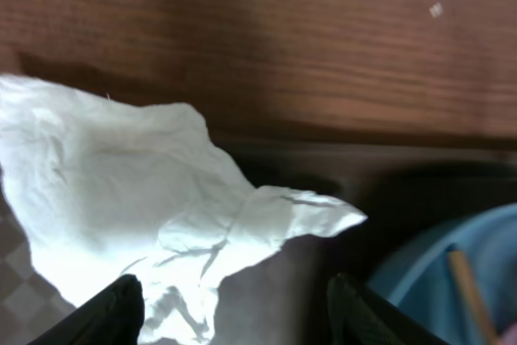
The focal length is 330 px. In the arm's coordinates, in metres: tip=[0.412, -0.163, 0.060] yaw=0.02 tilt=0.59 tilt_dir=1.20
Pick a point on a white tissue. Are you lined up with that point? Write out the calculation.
White tissue: at (136, 203)
Where the gripper would land: (202, 260)
Error right in the image ≈ -0.029 m
Error up in the image ≈ 0.025 m
Image right, in the arm's axes = (cos(yaw), sin(yaw)) = (cos(0.02), sin(0.02)) = (1.000, 0.020)
Image up, in the arm's axes = (-sin(yaw), cos(yaw)) = (-0.020, 1.000)
Move = error right · image right + error up · image up = -0.029 · (1.000, 0.020) + 0.025 · (-0.020, 1.000) = (-0.030, 0.024) m
Goal = tip + move = (0.412, -0.163) + (-0.030, 0.024) = (0.382, -0.139) m
Length of the move = √((-0.030)² + 0.024²) = 0.038 m
Lined up (within 0.02 m)? 0.038 ≥ 0.02, so no
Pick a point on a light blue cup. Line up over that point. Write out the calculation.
Light blue cup: at (506, 238)
Where the gripper would land: (202, 260)
Error right in the image ≈ 0.161 m
Error up in the image ≈ 0.007 m
Image right, in the arm's axes = (cos(yaw), sin(yaw)) = (cos(0.02), sin(0.02)) = (1.000, 0.020)
Image up, in the arm's axes = (-sin(yaw), cos(yaw)) = (-0.020, 1.000)
Move = error right · image right + error up · image up = 0.161 · (1.000, 0.020) + 0.007 · (-0.020, 1.000) = (0.161, 0.010) m
Goal = tip + move = (0.412, -0.163) + (0.161, 0.010) = (0.573, -0.153) m
Length of the move = √(0.161² + 0.010²) = 0.161 m
Lined up before moving (within 0.02 m)? 0.161 ≥ 0.02, so no
